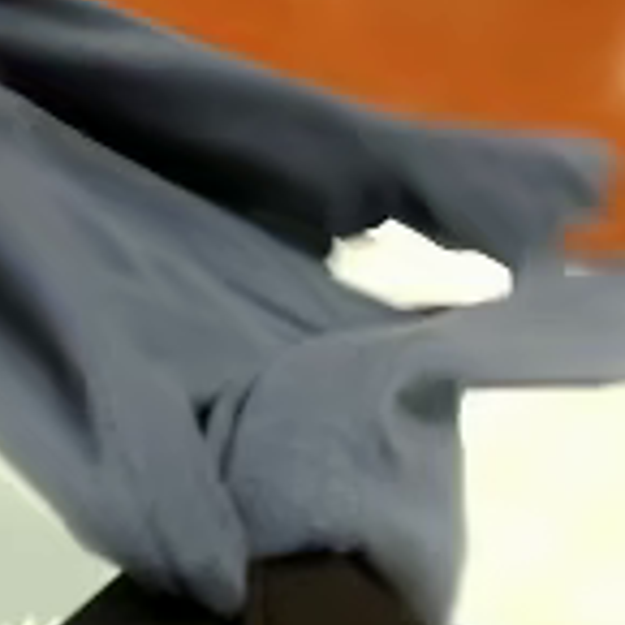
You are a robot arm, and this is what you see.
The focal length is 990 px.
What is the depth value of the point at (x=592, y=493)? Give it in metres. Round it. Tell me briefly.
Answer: The range from the camera to the point at (x=592, y=493) is 0.68 metres.
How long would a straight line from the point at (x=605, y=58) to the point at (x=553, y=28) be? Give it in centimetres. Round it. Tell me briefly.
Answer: Going straight from the point at (x=605, y=58) to the point at (x=553, y=28) covers 6 centimetres.
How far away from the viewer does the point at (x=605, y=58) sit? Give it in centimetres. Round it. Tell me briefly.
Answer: Looking through the camera, the point at (x=605, y=58) is about 85 centimetres away.
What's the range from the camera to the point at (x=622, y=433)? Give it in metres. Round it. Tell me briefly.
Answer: Looking through the camera, the point at (x=622, y=433) is about 0.70 metres away.
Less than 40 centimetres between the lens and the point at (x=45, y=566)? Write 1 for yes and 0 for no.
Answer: 0
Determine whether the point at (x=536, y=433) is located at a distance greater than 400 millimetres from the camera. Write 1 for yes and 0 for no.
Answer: 1
